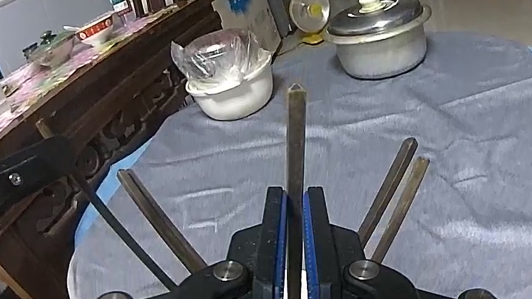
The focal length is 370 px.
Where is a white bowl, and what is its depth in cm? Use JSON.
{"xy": [241, 100], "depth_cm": 70.1}
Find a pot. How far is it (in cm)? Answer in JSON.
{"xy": [379, 37], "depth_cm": 62.5}
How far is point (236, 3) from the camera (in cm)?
233.1
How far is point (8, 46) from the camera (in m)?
1.34
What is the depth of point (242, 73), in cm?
66.9
